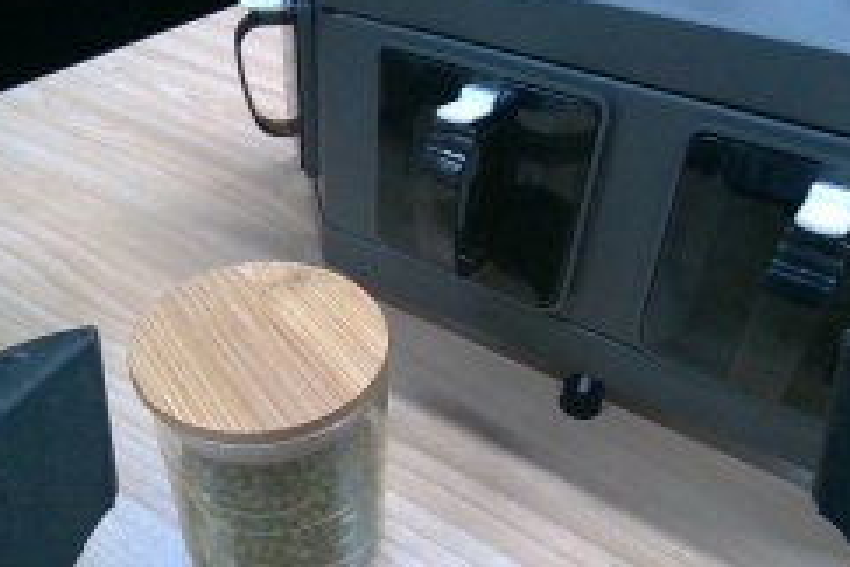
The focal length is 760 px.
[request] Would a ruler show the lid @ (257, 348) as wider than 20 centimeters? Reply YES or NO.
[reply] NO.
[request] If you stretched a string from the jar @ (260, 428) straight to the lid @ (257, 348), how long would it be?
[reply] 2.7 centimeters.
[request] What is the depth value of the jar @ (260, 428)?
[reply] 17.4 centimeters.
